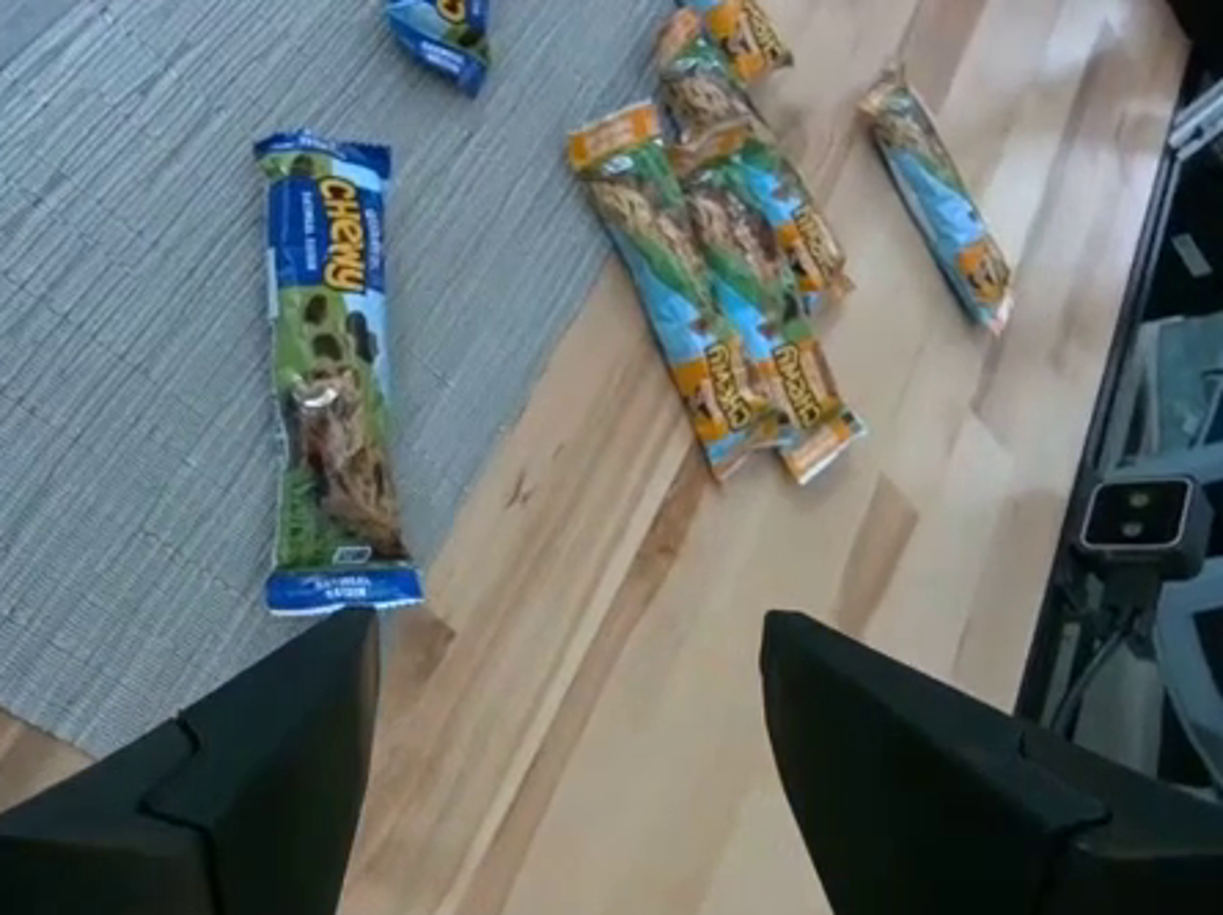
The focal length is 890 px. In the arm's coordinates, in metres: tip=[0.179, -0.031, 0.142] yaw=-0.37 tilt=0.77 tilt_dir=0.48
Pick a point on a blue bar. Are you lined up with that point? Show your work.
Blue bar: pixel (336, 372)
Going straight down, the gripper lands at: (248, 673)
Offset right in the image ~ 0.013 m
Offset up in the image ~ 0.077 m
Image right, in the arm's axes = (cos(yaw), sin(yaw)) = (cos(-0.37), sin(-0.37)) = (0.932, -0.362)
Image up, in the arm's axes = (-sin(yaw), cos(yaw)) = (0.362, 0.932)
Move = offset right * image right + offset up * image up = 0.013 * (0.932, -0.362) + 0.077 * (0.362, 0.932) = (0.040, 0.067) m
Target = tip + move = (0.179, -0.031) + (0.040, 0.067) = (0.219, 0.036) m
Distance to move = sqrt(0.040**2 + 0.067**2) = 0.078 m
Lined up (within 0.02 m)? 0.078 >= 0.02, so no
